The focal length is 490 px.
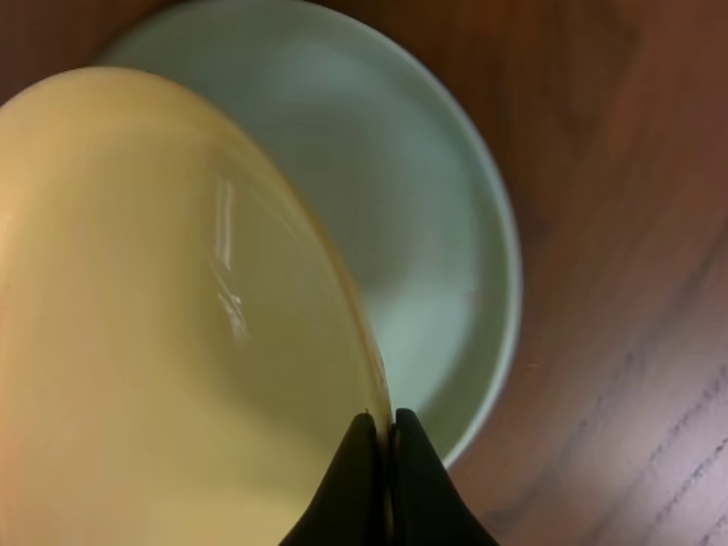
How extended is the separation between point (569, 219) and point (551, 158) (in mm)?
21

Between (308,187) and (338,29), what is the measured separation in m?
0.056

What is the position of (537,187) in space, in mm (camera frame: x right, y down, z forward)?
(58, -28, 162)

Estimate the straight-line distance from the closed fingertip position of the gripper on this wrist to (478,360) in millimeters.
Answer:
88

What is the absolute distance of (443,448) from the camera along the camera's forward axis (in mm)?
179

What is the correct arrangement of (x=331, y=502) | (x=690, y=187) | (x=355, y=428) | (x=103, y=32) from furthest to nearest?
(x=103, y=32), (x=690, y=187), (x=355, y=428), (x=331, y=502)

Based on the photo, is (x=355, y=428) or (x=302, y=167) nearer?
(x=355, y=428)

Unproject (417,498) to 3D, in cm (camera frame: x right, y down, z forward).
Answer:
(0.7, 2.9, 6.3)

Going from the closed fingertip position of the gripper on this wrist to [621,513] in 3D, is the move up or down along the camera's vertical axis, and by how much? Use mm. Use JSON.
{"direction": "down", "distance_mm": 46}

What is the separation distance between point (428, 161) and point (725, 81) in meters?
0.091

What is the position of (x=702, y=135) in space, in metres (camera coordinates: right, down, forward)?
(0.103, -0.041, 0.145)

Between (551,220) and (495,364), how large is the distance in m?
0.053

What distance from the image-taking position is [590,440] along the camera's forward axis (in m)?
0.164

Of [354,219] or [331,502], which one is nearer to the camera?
[331,502]

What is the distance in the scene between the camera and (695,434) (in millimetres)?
154

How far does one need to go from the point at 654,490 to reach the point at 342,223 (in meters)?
0.139

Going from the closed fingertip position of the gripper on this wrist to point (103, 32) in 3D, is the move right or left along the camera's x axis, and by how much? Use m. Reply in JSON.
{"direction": "left", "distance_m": 0.113}

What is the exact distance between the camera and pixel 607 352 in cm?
16.0

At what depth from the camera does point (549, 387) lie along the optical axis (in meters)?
0.167

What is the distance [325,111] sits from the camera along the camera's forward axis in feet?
0.596

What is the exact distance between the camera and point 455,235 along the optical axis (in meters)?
0.172

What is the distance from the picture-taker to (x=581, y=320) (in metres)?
0.161

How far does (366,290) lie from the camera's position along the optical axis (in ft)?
0.603

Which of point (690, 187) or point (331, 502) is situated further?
point (690, 187)

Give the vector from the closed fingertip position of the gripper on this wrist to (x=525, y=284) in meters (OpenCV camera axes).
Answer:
(0.054, -0.031, 0.071)

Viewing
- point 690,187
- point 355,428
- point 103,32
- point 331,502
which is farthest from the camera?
point 103,32

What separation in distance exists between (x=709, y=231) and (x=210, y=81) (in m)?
0.183
